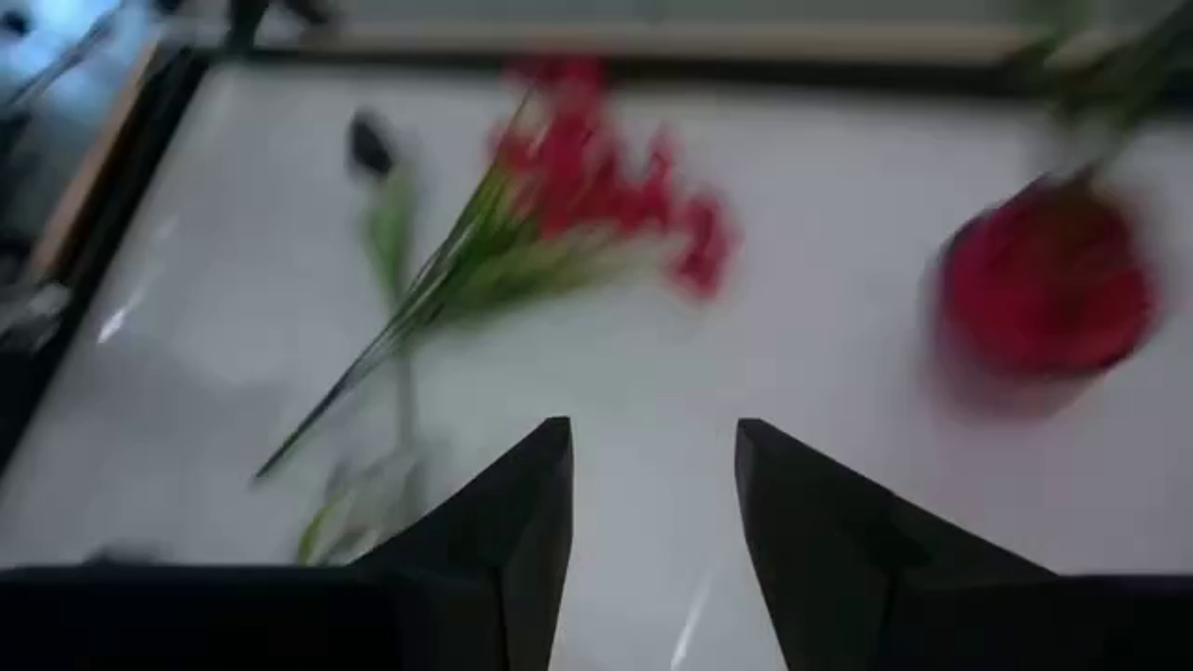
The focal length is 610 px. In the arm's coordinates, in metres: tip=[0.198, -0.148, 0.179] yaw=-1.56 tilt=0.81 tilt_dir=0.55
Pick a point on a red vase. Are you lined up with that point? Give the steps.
Red vase: pixel (1046, 278)
Where the gripper would land if it went straight down: (824, 498)
Offset right in the image: about 0.083 m
Offset up in the image: about 0.059 m
Image right, in the arm's axes = (cos(yaw), sin(yaw)) = (cos(-1.56), sin(-1.56)) = (0.011, -1.000)
Image up, in the arm's axes = (-sin(yaw), cos(yaw)) = (1.000, 0.011)
Move = offset right * image right + offset up * image up = 0.083 * (0.011, -1.000) + 0.059 * (1.000, 0.011) = (0.060, -0.082) m
New position = tip + move = (0.198, -0.148) + (0.060, -0.082) = (0.258, -0.230) m
Length of the move = sqrt(0.060^2 + (-0.082)^2) = 0.102 m
Lined up (within 0.02 m)? 0.102 >= 0.02, so no
